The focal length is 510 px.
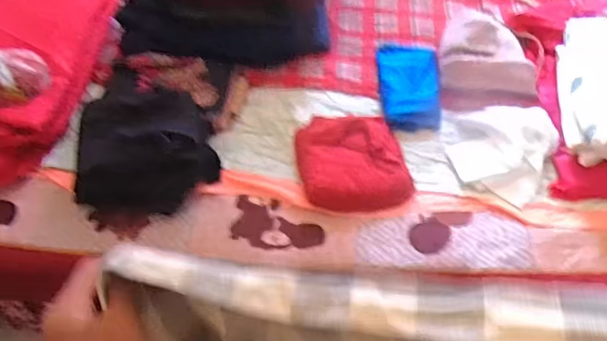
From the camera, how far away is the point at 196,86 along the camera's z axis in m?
1.301

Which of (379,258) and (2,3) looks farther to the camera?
(2,3)

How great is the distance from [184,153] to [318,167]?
1.020 feet

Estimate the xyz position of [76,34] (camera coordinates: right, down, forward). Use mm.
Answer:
(-653, -393, 1455)

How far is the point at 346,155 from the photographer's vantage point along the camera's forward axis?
114.8 cm

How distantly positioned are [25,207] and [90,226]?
0.620 ft

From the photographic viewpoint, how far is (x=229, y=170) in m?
1.212

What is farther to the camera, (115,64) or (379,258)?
(115,64)

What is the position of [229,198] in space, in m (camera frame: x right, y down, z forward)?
(-0.171, 0.064, 1.165)

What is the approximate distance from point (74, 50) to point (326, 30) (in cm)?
71.5

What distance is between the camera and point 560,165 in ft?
3.746

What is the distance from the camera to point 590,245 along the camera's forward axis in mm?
1036

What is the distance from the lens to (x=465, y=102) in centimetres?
125.4

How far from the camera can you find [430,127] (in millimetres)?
1260

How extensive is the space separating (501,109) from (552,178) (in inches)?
7.74

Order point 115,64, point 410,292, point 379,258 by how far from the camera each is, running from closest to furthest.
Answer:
point 410,292, point 379,258, point 115,64

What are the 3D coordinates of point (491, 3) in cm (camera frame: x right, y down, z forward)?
(56.9, -50.6, 152.9)

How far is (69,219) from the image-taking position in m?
1.158

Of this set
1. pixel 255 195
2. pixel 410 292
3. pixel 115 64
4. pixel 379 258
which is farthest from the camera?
pixel 115 64

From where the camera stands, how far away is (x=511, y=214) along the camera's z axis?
1.096 m

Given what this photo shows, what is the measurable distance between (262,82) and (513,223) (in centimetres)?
73.6

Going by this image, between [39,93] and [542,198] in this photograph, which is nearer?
[542,198]

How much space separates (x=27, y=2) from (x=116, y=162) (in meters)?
0.659
